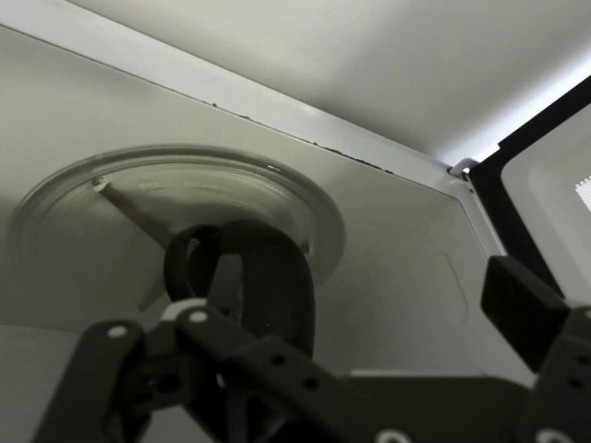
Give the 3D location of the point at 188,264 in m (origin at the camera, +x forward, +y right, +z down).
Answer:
(0.297, -0.072, 0.028)

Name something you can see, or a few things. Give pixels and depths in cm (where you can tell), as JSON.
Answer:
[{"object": "glass turntable", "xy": [55, 197]}, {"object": "black cup", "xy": [277, 283], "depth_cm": 31.3}]

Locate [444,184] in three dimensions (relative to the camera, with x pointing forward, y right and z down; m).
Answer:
(0.378, 0.122, -0.030)

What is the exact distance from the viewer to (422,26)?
30.7cm

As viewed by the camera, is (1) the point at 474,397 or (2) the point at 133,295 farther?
(2) the point at 133,295

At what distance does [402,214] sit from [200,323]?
0.294m

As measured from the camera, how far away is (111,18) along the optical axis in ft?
0.908

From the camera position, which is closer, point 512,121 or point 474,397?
point 474,397

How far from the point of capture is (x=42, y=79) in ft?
0.803

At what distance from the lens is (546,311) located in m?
0.129

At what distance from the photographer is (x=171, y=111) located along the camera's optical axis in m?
0.272

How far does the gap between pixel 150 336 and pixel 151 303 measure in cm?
35.3

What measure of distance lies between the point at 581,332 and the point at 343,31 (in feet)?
0.814

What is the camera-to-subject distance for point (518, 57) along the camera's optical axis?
33.5cm

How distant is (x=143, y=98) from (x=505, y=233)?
0.943 feet

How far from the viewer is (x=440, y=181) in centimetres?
37.7

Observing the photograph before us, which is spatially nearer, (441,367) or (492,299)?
(492,299)

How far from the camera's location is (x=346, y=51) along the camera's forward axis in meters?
0.316
